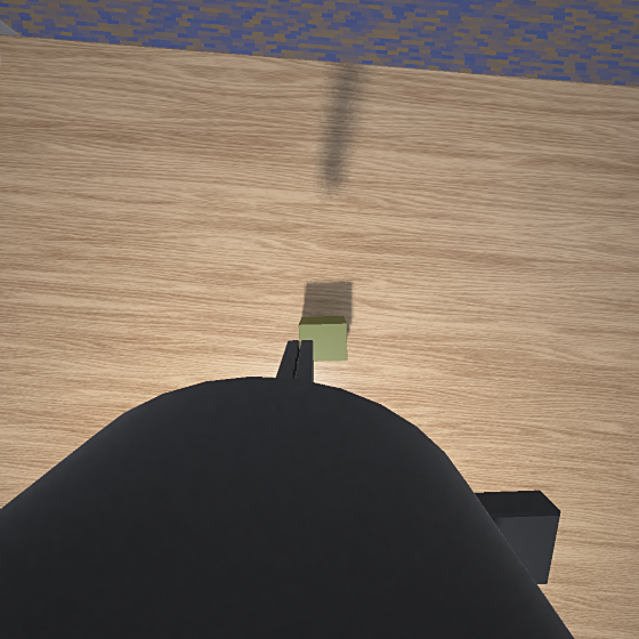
direct distance the surface at (x=347, y=315)–the surface at (x=86, y=409):
31.6 cm
range offset the surface at (x=86, y=409) behind the block near (x=325, y=337):
6.0 cm
the surface at (x=536, y=269)-to-surface at (x=572, y=573) depth gap:
7.2 cm
the surface at (x=516, y=414) z-depth:
30.8 cm
the surface at (x=347, y=315) depth estimate:
28.9 cm
the block near (x=325, y=337) / the surface at (x=516, y=414) distance:
23.8 cm
the surface at (x=572, y=573) to the surface at (x=268, y=174) straight line:
59.6 cm
